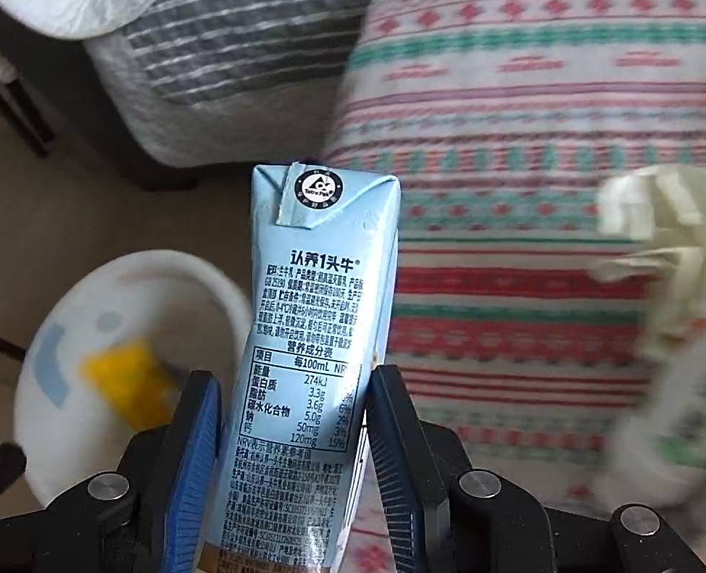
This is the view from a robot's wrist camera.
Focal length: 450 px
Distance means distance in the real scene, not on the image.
### Q: distance between the spot at pixel (x=151, y=569) and the spot at pixel (x=269, y=157)? Reply in plain English.
Just about 57.6 centimetres.

### I'd like to know the distance between the spot at pixel (x=448, y=298) and the spot at pixel (x=117, y=482). Reply in plain English.
Roughly 18.2 centimetres in a straight line.

### Is it the case that the spot at pixel (x=594, y=429) is closer to the camera than the spot at pixel (x=117, y=482)?
no

### how far away is the spot at pixel (x=503, y=2) from the camera in this shot
Reply in plain English.
The camera is 29.3 centimetres from the spot at pixel (x=503, y=2).

### Which object lies further away from the lens, the spot at pixel (x=151, y=569) or the spot at pixel (x=448, y=298)? Reply in plain English.
The spot at pixel (x=448, y=298) sits farther back.

